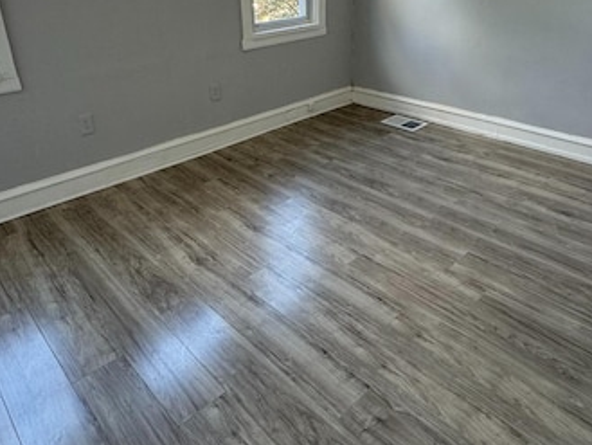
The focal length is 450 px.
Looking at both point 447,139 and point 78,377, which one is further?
point 447,139

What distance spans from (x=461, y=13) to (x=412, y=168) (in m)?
1.31

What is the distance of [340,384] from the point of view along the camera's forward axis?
1.65 meters

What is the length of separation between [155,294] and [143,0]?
1.77 meters

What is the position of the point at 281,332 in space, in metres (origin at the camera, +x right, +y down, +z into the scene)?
(-0.05, 0.40, 1.85)

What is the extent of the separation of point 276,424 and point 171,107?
2.21 metres

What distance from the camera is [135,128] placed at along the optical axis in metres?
2.94

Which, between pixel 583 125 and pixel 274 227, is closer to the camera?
pixel 274 227

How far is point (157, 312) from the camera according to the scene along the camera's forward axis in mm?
1962

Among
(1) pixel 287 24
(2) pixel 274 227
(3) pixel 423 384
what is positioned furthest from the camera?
(1) pixel 287 24

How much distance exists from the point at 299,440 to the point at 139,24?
7.91ft

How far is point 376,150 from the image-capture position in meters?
3.30

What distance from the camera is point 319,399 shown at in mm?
1603

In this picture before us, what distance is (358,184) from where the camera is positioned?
9.38 ft

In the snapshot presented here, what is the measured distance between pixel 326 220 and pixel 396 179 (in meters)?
0.67

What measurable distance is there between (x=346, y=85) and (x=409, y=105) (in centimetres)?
68

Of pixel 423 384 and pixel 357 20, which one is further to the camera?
pixel 357 20

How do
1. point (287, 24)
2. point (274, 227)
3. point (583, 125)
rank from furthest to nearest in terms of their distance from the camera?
point (287, 24)
point (583, 125)
point (274, 227)

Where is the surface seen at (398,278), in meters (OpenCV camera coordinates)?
(0.47, 0.23, 2.09)

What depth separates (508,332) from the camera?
1806 mm

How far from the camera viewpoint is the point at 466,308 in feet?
6.30

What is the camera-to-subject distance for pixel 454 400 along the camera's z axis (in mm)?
1575

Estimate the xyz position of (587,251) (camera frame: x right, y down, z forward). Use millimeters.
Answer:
(1418, 123, 2209)
